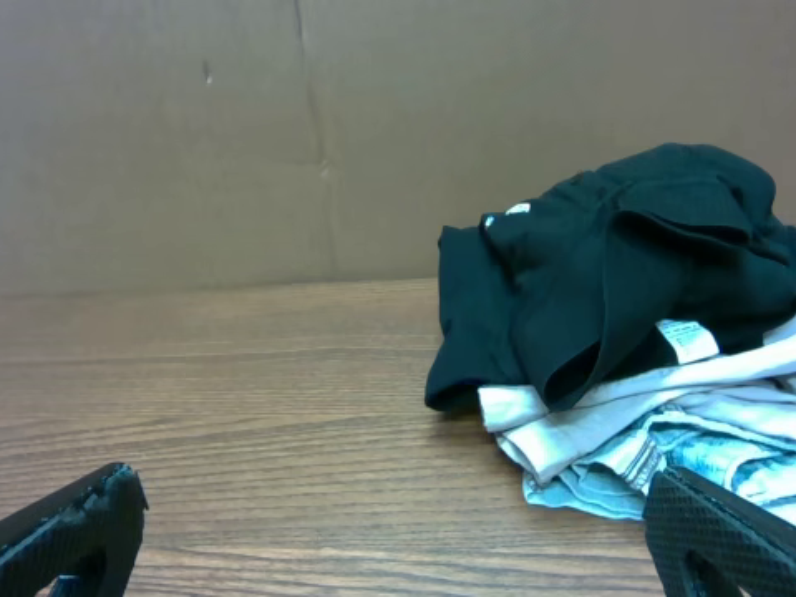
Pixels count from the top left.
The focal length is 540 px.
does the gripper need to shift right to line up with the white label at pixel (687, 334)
yes

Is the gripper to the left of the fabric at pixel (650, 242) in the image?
yes

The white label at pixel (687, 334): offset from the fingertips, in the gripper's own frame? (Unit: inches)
right by 6.8 inches / down by 3.2 inches / forward by 8.2 inches

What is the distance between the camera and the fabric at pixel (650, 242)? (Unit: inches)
11.7 inches

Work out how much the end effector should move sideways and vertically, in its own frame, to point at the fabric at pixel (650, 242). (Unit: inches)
right by 5.6 inches / down by 1.0 inches

